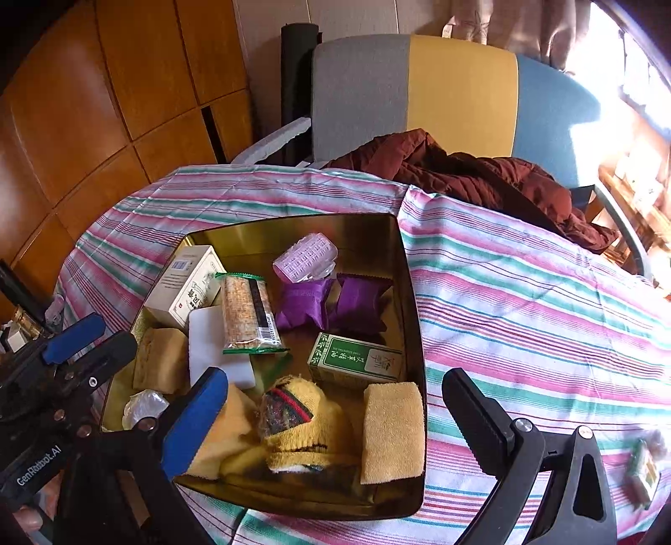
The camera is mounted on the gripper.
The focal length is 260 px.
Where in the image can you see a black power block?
not in frame
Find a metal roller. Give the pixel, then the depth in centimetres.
not in view
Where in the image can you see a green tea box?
<354, 359>
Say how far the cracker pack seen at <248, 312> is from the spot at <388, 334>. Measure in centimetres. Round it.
about 13 cm
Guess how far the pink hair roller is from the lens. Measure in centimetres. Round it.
about 27 cm
